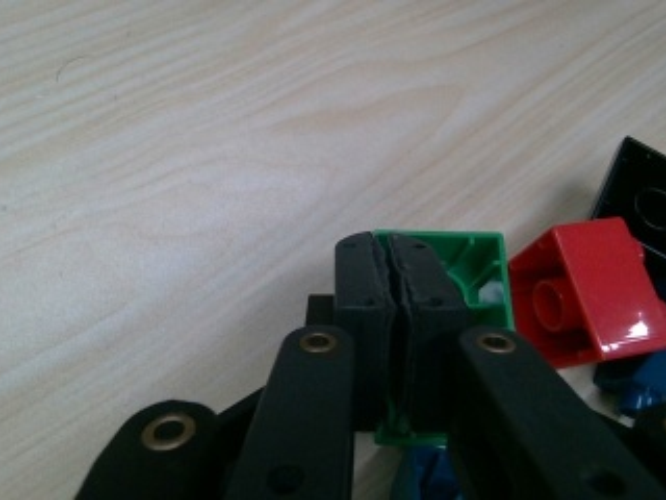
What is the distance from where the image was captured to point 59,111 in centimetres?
14.3

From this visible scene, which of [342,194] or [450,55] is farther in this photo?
[450,55]

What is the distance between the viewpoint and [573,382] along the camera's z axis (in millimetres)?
123

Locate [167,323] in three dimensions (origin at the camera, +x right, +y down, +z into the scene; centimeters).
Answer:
(-4.4, 2.0, 12.2)

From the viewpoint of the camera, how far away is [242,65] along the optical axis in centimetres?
15.5

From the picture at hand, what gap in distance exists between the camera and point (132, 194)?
0.14 metres

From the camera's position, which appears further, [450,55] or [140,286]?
[450,55]

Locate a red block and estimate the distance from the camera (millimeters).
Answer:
(592, 290), 100 millimeters

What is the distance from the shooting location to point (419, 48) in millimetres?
164

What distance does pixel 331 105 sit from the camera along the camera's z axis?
0.15 meters

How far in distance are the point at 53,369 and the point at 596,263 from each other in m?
0.14

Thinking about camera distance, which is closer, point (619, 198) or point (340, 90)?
point (619, 198)

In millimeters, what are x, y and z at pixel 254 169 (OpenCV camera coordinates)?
(-24, -25, 140)

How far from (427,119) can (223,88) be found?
0.07 m

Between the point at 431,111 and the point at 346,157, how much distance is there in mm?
36

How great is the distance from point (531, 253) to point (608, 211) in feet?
0.09

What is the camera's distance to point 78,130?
5.56 inches

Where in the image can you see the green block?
(471, 259)

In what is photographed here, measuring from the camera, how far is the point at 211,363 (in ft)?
0.39
